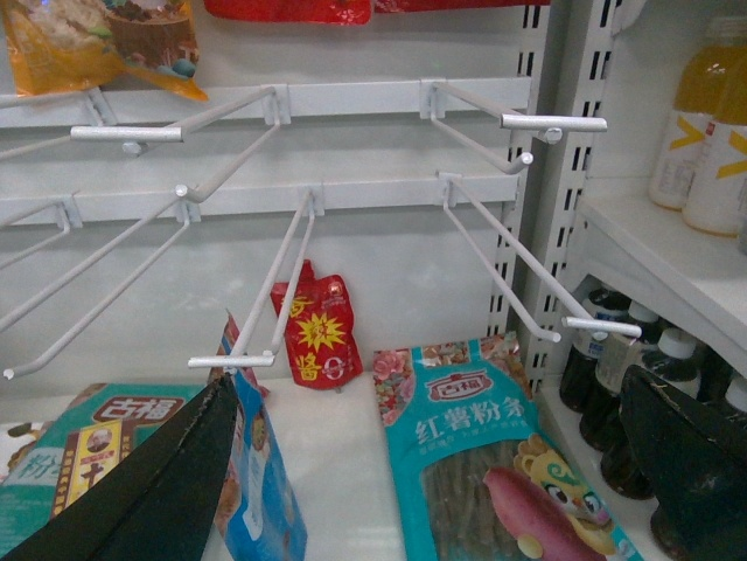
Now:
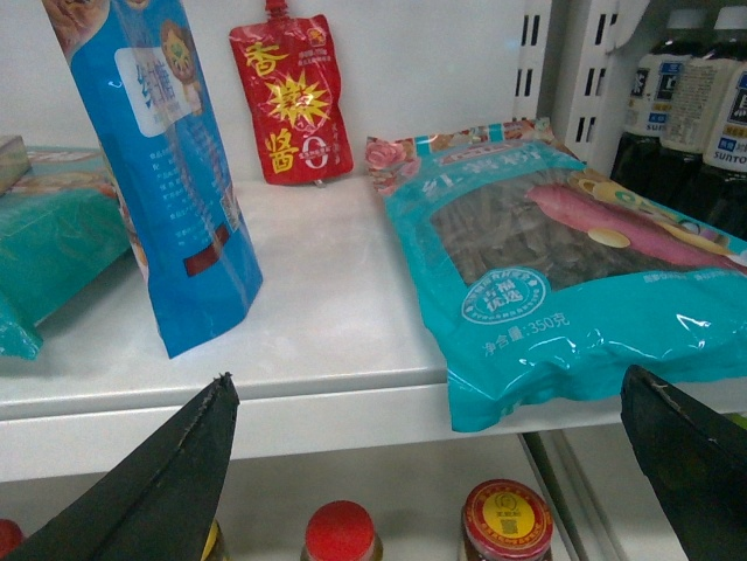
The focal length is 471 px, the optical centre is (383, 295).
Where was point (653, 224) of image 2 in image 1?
[564, 520]
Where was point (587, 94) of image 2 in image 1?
[546, 310]
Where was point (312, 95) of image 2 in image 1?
[331, 326]
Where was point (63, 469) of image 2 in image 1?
out of view
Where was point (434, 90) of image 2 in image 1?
[426, 316]
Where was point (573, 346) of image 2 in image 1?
out of view
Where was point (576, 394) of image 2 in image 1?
out of view
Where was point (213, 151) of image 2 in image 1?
[277, 475]
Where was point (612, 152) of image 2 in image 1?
[566, 348]
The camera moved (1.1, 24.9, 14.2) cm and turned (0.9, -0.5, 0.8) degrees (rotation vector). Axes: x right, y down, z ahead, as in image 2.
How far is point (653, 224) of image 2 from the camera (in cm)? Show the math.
Same point in image 1: (564, 520)
Lens distortion: small
Corrected for the turn = (564, 520) rotated by (-0.9, 0.5, -0.8) degrees = (573, 527)
Shift in y = 527 - 224 = 303 px
Pixels from centre = 527 - 295 = 232 px
Depth = (focal length * move down - pixels from centre * move ahead) / shift = (471 * 24.9 - 232 * 14.2) / 303 = (11727.9 - 3294.4) / 303 = 8433.5 / 303 = 27.8 cm
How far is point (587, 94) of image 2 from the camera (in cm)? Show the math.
Same point in image 1: (546, 310)
Lens distortion: small
Corrected for the turn = (546, 310) rotated by (-0.9, 0.5, -0.8) degrees = (551, 315)
Shift in y = 315 - 94 = 221 px
Pixels from centre = 315 - 295 = 20 px
Depth = (focal length * move down - pixels from centre * move ahead) / shift = (471 * 24.9 - 20 * 14.2) / 221 = (11727.9 - 284) / 221 = 11443.9 / 221 = 51.8 cm
